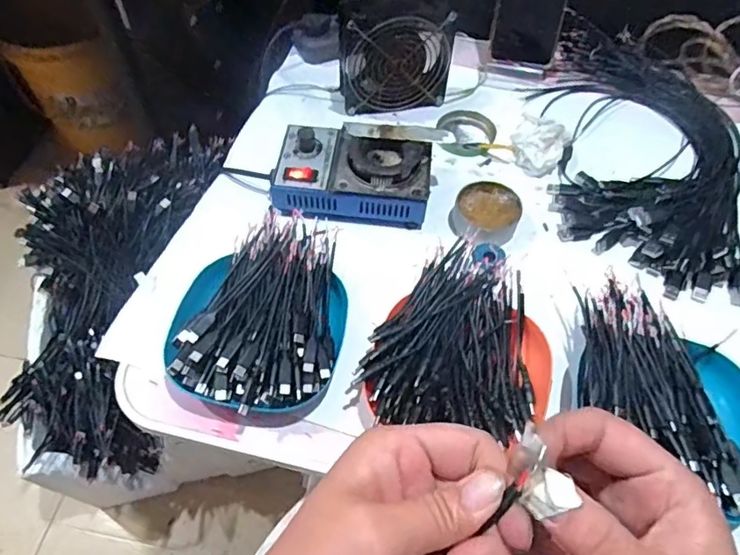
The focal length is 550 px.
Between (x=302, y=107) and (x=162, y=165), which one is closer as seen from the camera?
(x=302, y=107)

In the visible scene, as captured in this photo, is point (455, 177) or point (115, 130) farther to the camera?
point (115, 130)

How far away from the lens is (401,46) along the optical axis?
58.2cm

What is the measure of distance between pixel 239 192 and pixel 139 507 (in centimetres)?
57.4

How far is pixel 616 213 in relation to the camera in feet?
1.782

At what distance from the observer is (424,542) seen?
20.4 cm

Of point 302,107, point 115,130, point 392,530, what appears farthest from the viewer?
point 115,130

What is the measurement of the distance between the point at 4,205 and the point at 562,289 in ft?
3.919

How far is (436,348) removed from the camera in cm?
41.6

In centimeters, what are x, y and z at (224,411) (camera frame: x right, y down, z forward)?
(-11.3, 10.4, 42.8)

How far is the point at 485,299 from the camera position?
455 mm

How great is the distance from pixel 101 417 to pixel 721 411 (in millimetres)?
672

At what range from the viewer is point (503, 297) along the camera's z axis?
1.506ft

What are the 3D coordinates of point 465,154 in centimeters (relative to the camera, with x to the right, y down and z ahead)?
(10.5, -13.5, 60.5)

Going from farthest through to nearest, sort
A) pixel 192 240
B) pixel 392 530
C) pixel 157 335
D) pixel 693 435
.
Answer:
pixel 192 240
pixel 157 335
pixel 693 435
pixel 392 530

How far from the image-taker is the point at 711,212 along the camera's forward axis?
0.534m

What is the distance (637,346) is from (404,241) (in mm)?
224

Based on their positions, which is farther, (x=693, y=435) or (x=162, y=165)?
(x=162, y=165)

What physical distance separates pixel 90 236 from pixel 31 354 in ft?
0.620

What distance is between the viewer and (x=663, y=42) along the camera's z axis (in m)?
0.667

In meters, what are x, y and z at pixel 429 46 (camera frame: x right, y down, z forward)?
(0.064, -0.248, 0.590)

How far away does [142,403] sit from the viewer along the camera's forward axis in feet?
1.438

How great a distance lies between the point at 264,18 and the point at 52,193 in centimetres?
41.5
